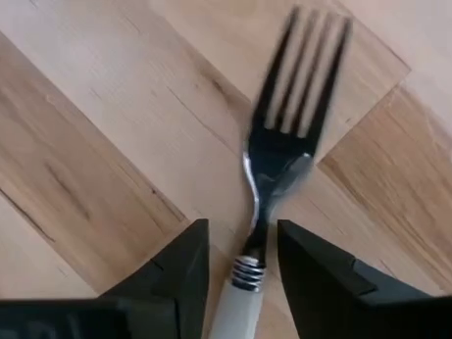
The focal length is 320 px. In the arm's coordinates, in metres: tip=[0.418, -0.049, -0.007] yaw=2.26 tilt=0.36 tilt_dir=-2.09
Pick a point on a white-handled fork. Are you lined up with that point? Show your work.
White-handled fork: at (276, 176)
Spot straight below the gripper: (248, 230)
Offset right in the image ≈ 0.010 m
Offset up in the image ≈ 0.018 m
Image right, in the arm's axes = (cos(yaw), sin(yaw)) = (cos(2.26), sin(2.26)) = (-0.636, 0.772)
Image up, in the arm's axes = (-sin(yaw), cos(yaw)) = (-0.772, -0.636)
Move = offset right × image right + offset up × image up = 0.010 × (-0.636, 0.772) + 0.018 × (-0.772, -0.636) = (-0.020, -0.004) m
Goal = tip + move = (0.418, -0.049) + (-0.020, -0.004) = (0.398, -0.053) m
Distance to move = √((-0.020)² + (-0.004)²) = 0.02040 m
Lined up (within 0.02 m)? 0.02040 ≥ 0.02, so no
